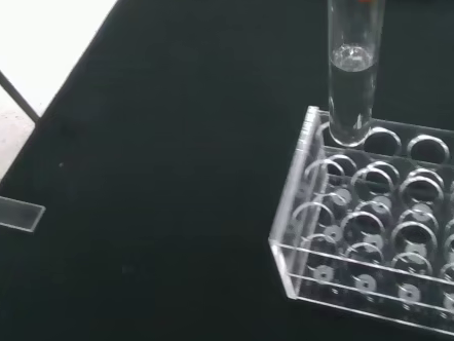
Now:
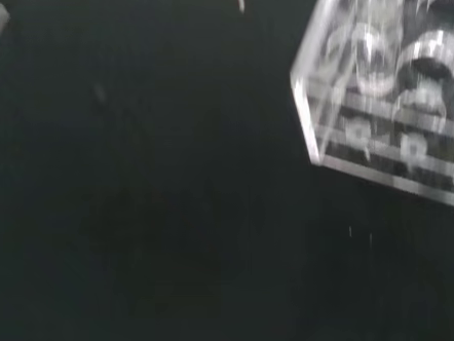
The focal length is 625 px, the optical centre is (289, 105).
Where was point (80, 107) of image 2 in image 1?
[100, 271]
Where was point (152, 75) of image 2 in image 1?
[157, 240]
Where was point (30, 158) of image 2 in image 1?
[61, 318]
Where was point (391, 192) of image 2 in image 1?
[352, 320]
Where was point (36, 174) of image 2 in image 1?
[67, 330]
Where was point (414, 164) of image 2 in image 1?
[367, 296]
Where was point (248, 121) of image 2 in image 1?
[235, 272]
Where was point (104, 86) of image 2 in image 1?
[119, 253]
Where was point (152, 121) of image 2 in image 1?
[159, 278]
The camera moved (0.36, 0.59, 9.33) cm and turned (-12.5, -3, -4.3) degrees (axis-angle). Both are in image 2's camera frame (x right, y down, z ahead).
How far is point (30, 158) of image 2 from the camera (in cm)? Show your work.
In image 1: (61, 318)
Lens distortion: small
Corrected for the turn = (61, 318) rotated by (12.5, 3, 4.3) degrees = (97, 157)
Shift in x = 97 - 30 = 67 px
Pixels from centre = 97 - 289 = -192 px
Depth = (focal length × move right - pixels from centre × move ahead) / shift = (625 × 0.36 - (-192) × 9.33) / 67 = (225 - (-1791.36)) / 67 = 2016.36 / 67 = 30.1 cm
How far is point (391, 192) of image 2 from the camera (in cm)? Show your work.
In image 1: (352, 320)
Lens distortion: small
Corrected for the turn = (352, 320) rotated by (12.5, 3, 4.3) degrees = (371, 182)
Shift in x = 371 - 391 = -20 px
Pixels from centre = 371 - 289 = 82 px
Depth = (focal length × move right - pixels from centre × move ahead) / shift = (625 × 0.36 - 82 × 9.33) / (-20) = (225 - 765.06) / (-20) = -540.06 / (-20) = 27.0 cm
